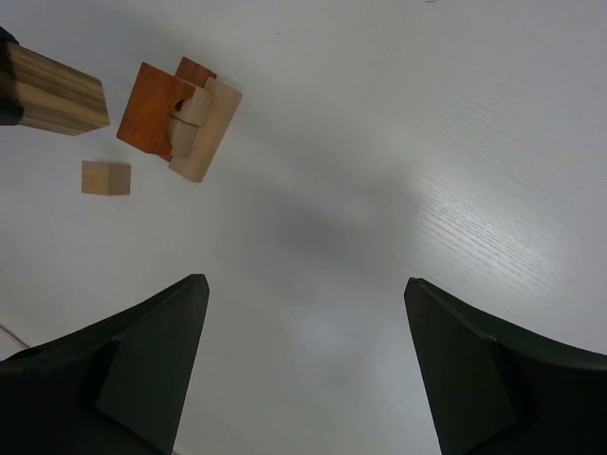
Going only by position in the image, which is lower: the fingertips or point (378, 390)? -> Point (378, 390)
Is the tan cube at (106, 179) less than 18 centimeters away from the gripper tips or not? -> Nope
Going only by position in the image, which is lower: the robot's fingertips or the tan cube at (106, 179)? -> The robot's fingertips
